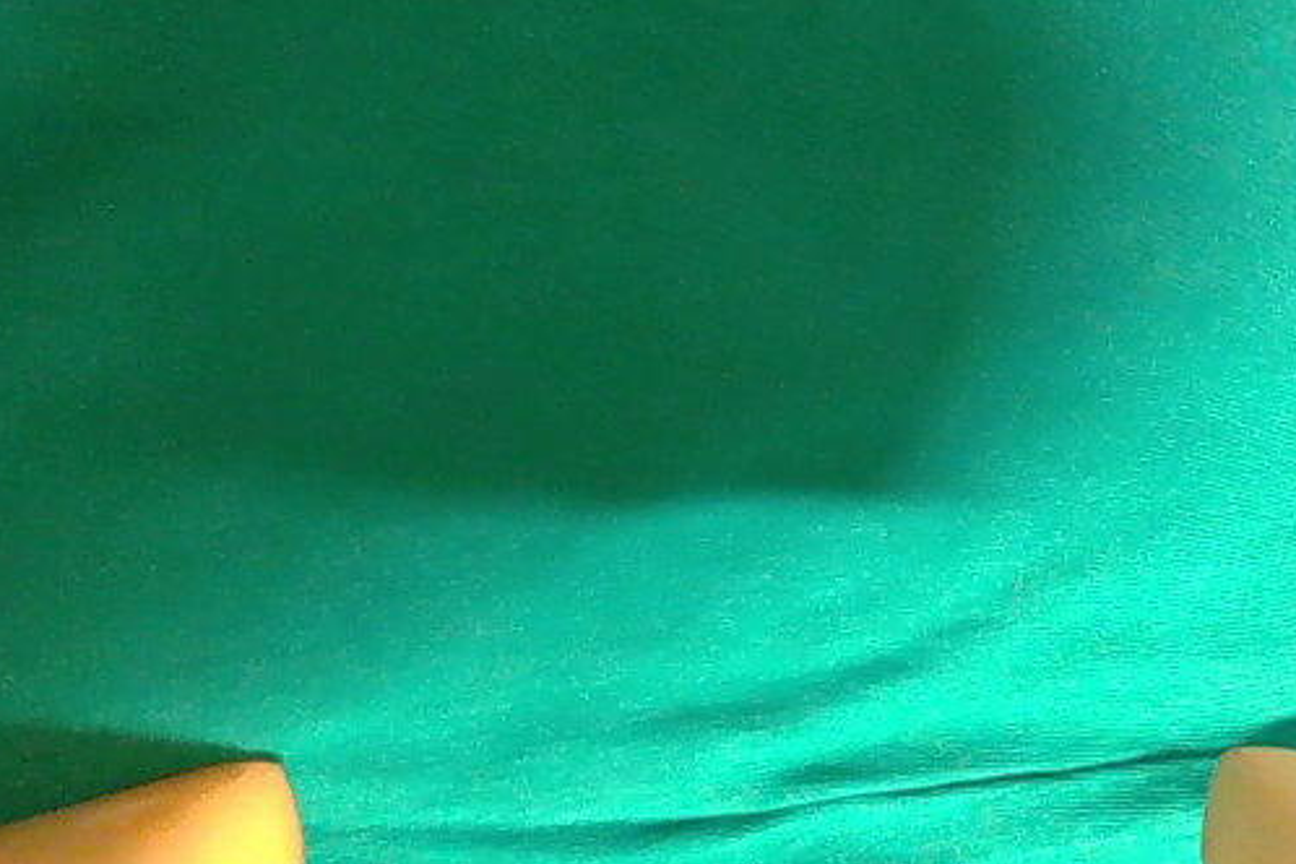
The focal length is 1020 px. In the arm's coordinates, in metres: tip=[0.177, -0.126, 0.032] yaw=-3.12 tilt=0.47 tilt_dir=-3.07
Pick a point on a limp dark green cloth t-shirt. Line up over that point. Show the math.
Limp dark green cloth t-shirt: pixel (729, 352)
Spot straight below the gripper: (697, 728)
Offset right in the image ≈ 0.003 m
Offset up in the image ≈ 0.042 m
Image right, in the arm's axes = (cos(yaw), sin(yaw)) = (cos(-3.12), sin(-3.12)) = (-1.000, -0.022)
Image up, in the arm's axes = (-sin(yaw), cos(yaw)) = (0.022, -1.000)
Move = offset right × image right + offset up × image up = 0.003 × (-1.000, -0.022) + 0.042 × (0.022, -1.000) = (-0.002, -0.042) m
New position = tip + move = (0.177, -0.126) + (-0.002, -0.042) = (0.175, -0.168) m
Distance to move = √((-0.002)² + (-0.042)²) = 0.042 m
Lined up to begin with (within 0.02 m)? 0.042 ≥ 0.02, so no
